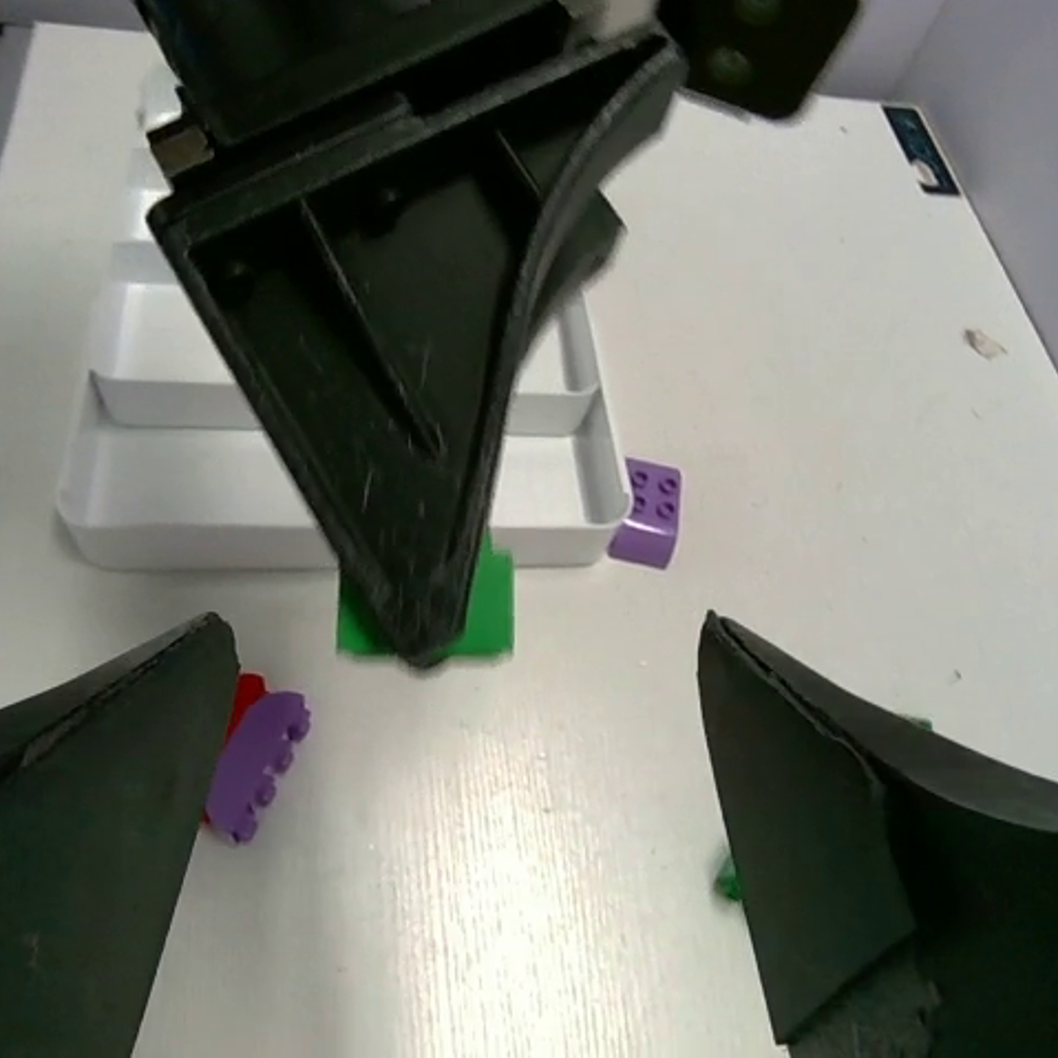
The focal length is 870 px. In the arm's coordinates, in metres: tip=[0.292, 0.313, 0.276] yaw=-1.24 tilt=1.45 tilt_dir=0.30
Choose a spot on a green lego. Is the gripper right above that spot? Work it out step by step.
Green lego: at (489, 637)
Spot straight below the gripper: (465, 637)
Error right in the picture ≈ 0.005 m
Error up in the picture ≈ 0.002 m
Picture right, in the arm's axes = (cos(yaw), sin(yaw)) = (cos(-1.24), sin(-1.24)) = (0.325, -0.946)
Picture up, in the arm's axes = (-sin(yaw), cos(yaw)) = (0.946, 0.325)
Move = error right × picture right + error up × picture up = 0.005 × (0.325, -0.946) + 0.002 × (0.946, 0.325) = (0.004, -0.004) m
Goal = tip + move = (0.292, 0.313) + (0.004, -0.004) = (0.296, 0.309) m
Distance to move = √(0.004² + (-0.004)²) = 0.006 m
Lined up (within 0.02 m)? 0.006 < 0.02, so yes
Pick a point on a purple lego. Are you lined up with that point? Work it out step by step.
Purple lego: at (646, 540)
Spot straight below the gripper: (465, 637)
Error right in the picture ≈ 0.129 m
Error up in the picture ≈ 0.177 m
Picture right, in the arm's axes = (cos(yaw), sin(yaw)) = (cos(-1.24), sin(-1.24)) = (0.325, -0.946)
Picture up, in the arm's axes = (-sin(yaw), cos(yaw)) = (0.946, 0.325)
Move = error right × picture right + error up × picture up = 0.129 × (0.325, -0.946) + 0.177 × (0.946, 0.325) = (0.209, -0.065) m
Goal = tip + move = (0.292, 0.313) + (0.209, -0.065) = (0.501, 0.248) m
Distance to move = √(0.209² + (-0.065)²) = 0.219 m
Lined up (within 0.02 m)? 0.219 ≥ 0.02, so no
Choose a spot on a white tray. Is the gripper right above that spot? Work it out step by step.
White tray: at (160, 372)
Spot straight below the gripper: (465, 637)
Error right in the picture ≈ -0.136 m
Error up in the picture ≈ 0.261 m
Picture right, in the arm's axes = (cos(yaw), sin(yaw)) = (cos(-1.24), sin(-1.24)) = (0.325, -0.946)
Picture up, in the arm's axes = (-sin(yaw), cos(yaw)) = (0.946, 0.325)
Move = error right × picture right + error up × picture up = -0.136 × (0.325, -0.946) + 0.261 × (0.946, 0.325) = (0.203, 0.213) m
Goal = tip + move = (0.292, 0.313) + (0.203, 0.213) = (0.495, 0.526) m
Distance to move = √(0.203² + 0.213²) = 0.294 m
Lined up (within 0.02 m)? 0.294 ≥ 0.02, so no
